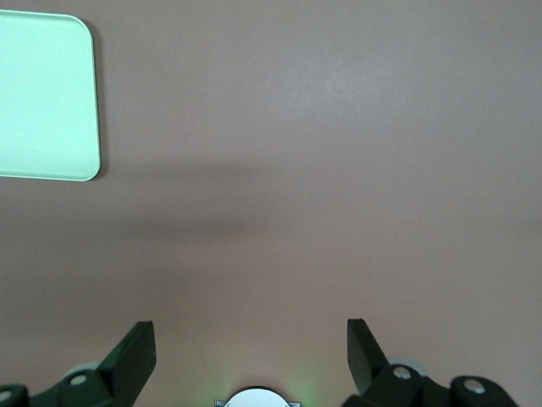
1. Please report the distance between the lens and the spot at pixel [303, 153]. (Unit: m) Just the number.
0.57
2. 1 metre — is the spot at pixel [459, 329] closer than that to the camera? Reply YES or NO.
YES
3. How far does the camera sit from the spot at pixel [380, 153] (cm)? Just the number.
57
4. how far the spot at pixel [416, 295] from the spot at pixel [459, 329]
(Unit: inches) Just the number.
5
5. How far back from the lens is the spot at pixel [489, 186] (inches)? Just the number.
23
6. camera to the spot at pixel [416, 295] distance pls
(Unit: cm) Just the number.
64
